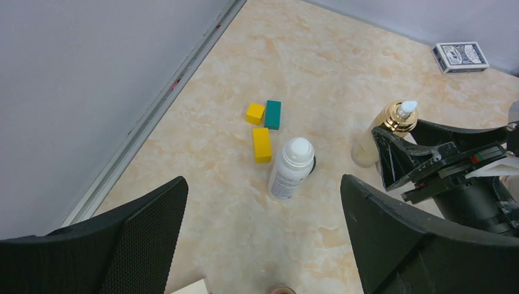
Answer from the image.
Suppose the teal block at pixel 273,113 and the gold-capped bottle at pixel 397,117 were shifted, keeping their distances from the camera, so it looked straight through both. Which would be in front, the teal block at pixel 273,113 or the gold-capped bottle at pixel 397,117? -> the gold-capped bottle
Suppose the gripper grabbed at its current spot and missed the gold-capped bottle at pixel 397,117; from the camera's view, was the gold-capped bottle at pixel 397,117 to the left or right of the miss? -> right
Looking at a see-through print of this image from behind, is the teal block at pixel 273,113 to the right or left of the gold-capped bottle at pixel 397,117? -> right
